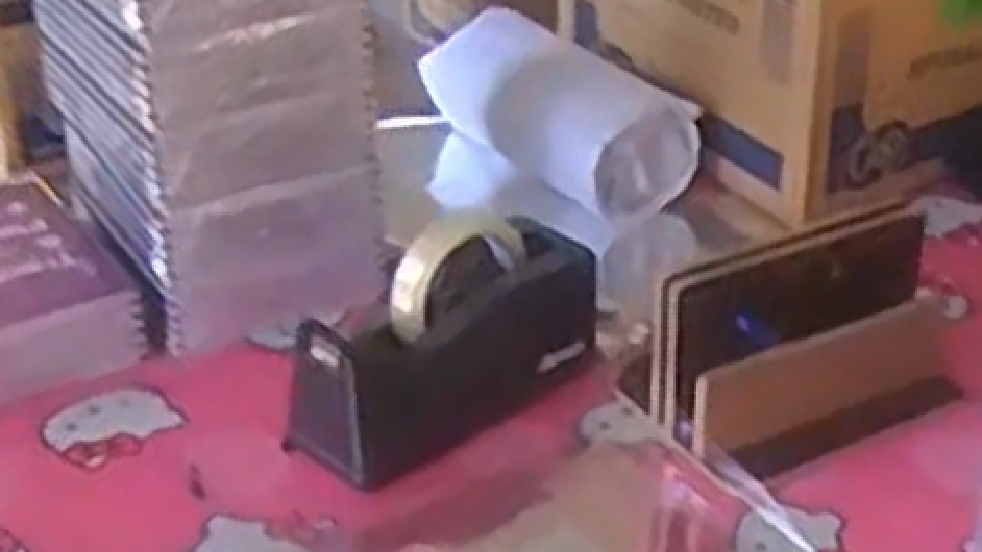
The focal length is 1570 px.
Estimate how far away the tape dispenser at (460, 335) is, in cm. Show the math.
Edges: (284, 442), (589, 248)
Actual size ≈ 22.6 cm
Size in pixels = √((589 − 284)² + (442 − 248)²) = 361 px
Distance from the camera = focal length × actual size ÷ size in pixels = 1570 × 22.6 ÷ 361 = 98.3 cm
